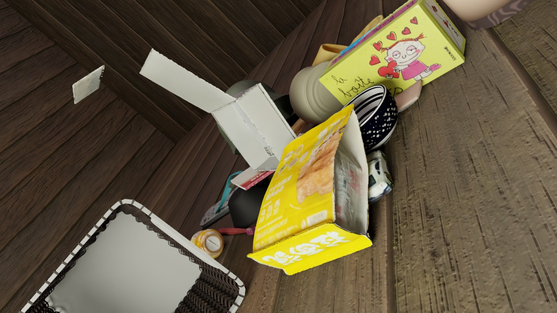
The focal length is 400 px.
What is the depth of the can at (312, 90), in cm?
84.8
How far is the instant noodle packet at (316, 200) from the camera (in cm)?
57.3
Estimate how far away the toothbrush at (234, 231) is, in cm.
84.0
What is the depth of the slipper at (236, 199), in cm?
101.2
